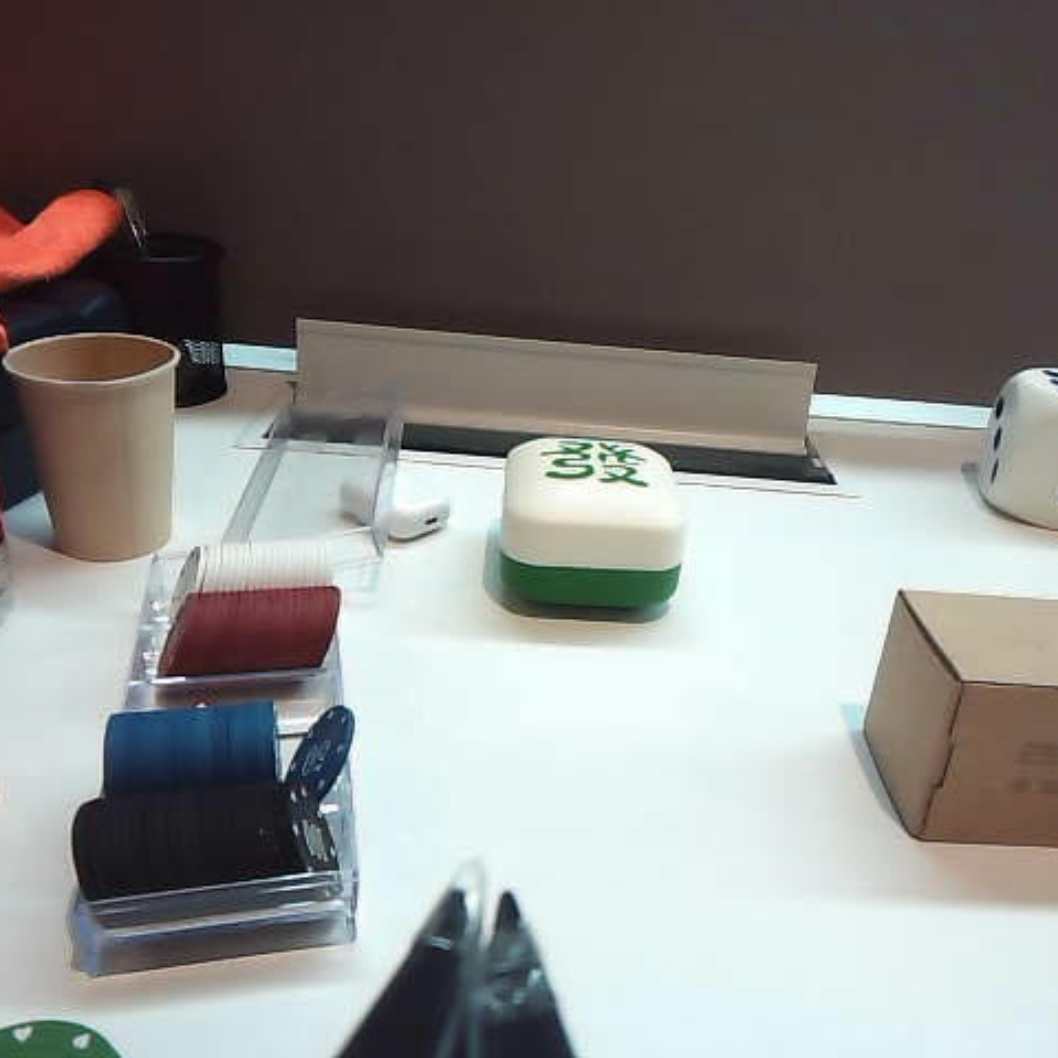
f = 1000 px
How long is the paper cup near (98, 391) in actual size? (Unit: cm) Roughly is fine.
11cm

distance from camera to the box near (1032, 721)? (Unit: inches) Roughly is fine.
13in

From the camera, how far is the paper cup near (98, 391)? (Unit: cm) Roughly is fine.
44cm

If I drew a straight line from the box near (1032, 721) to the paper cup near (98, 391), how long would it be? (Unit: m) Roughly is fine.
0.40m

